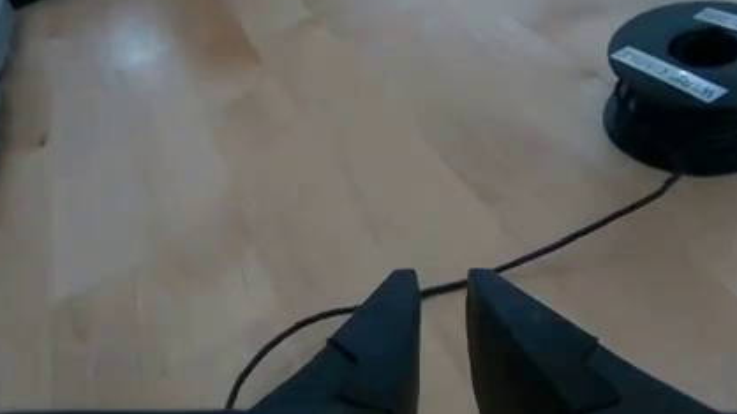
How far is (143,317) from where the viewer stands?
8.96 inches

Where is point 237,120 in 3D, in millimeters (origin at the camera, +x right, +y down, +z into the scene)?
(-70, -46, 307)

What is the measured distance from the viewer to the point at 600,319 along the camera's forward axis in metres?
0.183

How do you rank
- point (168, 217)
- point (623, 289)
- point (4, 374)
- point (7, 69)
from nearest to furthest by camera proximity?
point (623, 289) → point (4, 374) → point (168, 217) → point (7, 69)

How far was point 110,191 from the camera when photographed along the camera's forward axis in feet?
0.948

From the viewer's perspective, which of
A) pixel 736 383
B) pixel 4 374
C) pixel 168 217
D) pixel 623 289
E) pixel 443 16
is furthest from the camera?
pixel 443 16

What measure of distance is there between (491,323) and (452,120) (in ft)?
0.629

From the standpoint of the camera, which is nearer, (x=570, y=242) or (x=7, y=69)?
(x=570, y=242)

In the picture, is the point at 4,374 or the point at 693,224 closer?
the point at 693,224

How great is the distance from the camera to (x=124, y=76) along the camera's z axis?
369 millimetres

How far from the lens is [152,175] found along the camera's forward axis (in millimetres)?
290

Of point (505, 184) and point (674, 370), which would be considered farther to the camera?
point (505, 184)

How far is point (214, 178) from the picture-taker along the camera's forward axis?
0.909 ft

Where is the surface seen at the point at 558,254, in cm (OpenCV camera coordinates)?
(6.8, 1.7, 20.4)

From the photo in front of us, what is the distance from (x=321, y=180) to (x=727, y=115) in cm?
16.3

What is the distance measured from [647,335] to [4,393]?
0.750ft

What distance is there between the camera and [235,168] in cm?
27.9

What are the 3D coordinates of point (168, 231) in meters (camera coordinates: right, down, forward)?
(-0.089, 0.011, 0.259)

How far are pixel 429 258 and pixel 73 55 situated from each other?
32.8 cm

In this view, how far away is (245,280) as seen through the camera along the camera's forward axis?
22.9cm

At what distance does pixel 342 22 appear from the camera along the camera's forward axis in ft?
1.163

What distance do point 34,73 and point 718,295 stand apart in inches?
16.88

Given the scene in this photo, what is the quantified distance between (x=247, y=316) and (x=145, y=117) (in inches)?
6.56
